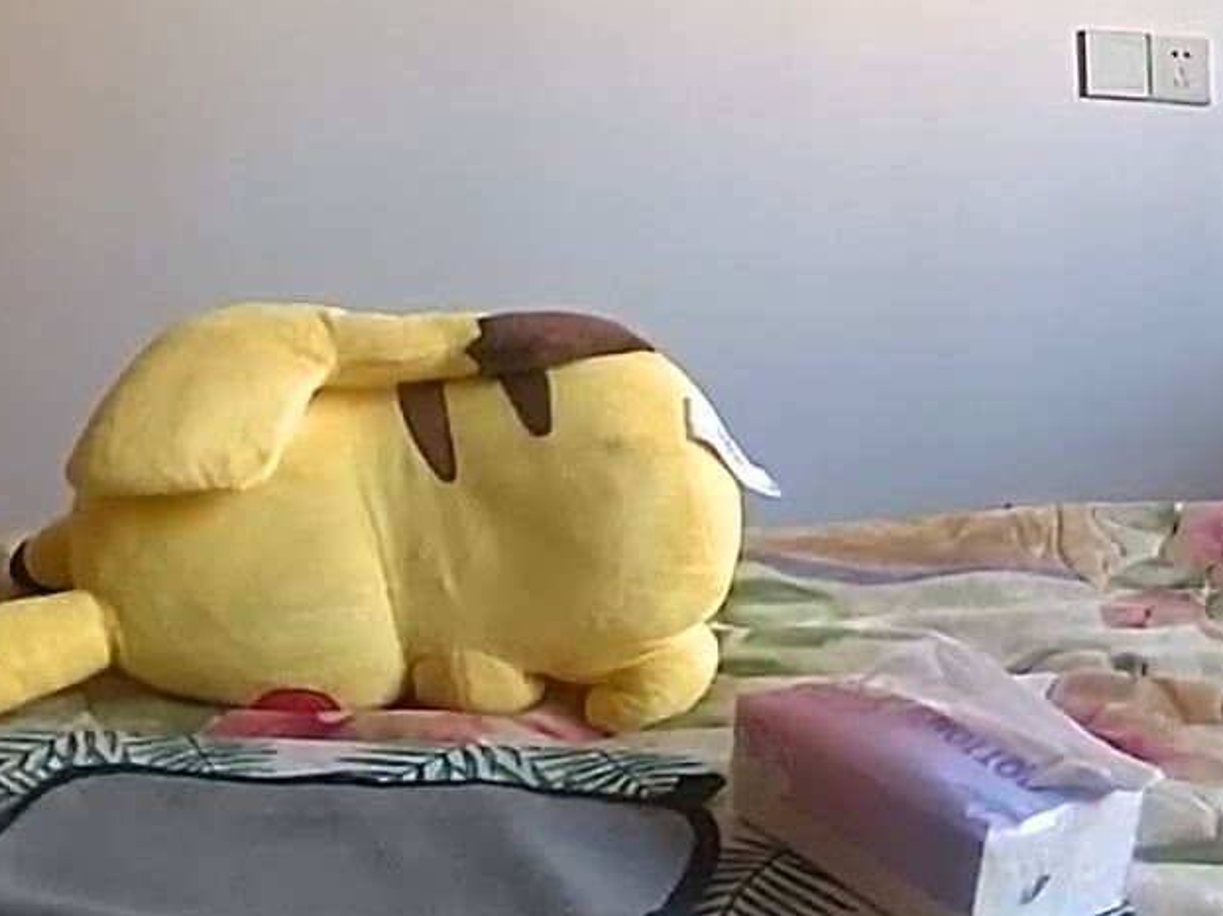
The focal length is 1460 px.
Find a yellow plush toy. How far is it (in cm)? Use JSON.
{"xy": [476, 515], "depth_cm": 76.1}
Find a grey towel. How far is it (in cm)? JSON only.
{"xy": [409, 897], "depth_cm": 51.4}
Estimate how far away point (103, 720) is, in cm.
74.8
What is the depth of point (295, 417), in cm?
76.6
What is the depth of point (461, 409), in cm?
77.9
